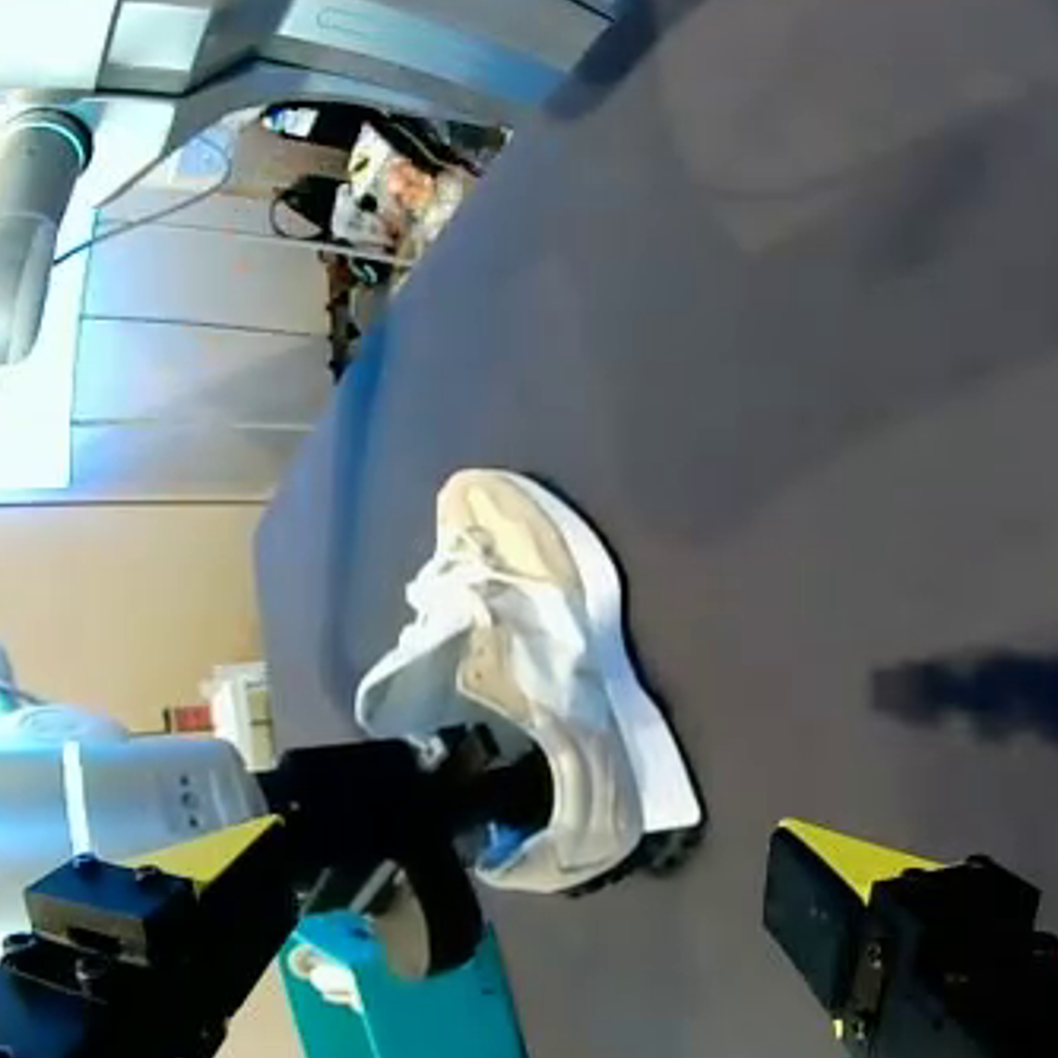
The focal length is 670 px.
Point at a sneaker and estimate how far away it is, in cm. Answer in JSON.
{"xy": [514, 644], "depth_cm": 34.7}
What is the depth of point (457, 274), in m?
0.565
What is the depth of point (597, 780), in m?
0.343
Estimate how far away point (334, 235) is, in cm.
249.3
